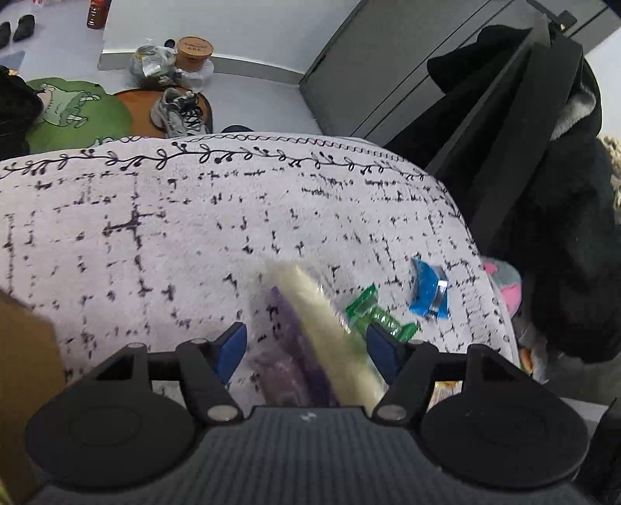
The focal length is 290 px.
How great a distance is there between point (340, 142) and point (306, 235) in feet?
0.502

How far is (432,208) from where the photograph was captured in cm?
31.9

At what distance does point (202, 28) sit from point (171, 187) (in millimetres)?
1049

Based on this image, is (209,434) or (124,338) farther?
(124,338)

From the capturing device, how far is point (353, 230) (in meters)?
0.252

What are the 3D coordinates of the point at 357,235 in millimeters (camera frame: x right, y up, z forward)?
(44, 21, 253)

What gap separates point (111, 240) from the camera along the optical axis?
5.98 inches

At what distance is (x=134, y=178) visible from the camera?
17.1cm

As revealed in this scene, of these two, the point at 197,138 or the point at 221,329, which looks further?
the point at 197,138

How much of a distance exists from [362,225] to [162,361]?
0.709ft

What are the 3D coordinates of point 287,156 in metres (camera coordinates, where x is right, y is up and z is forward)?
(-0.019, 0.092, 0.247)

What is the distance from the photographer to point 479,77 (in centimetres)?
37.3

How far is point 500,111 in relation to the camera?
290mm

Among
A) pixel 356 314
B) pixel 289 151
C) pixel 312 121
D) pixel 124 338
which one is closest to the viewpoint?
pixel 124 338

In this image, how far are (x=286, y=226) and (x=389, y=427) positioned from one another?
179 mm

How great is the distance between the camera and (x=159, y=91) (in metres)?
0.773

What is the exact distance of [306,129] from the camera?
110.3 centimetres

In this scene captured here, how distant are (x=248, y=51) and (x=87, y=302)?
1.220 metres

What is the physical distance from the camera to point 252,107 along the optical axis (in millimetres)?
1001

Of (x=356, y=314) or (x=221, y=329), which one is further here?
(x=356, y=314)

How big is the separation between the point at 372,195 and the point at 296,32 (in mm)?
1097

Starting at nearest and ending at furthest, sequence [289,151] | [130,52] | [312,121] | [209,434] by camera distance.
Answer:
[209,434]
[289,151]
[130,52]
[312,121]

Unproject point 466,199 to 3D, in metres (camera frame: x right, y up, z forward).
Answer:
(0.220, 0.084, 0.350)
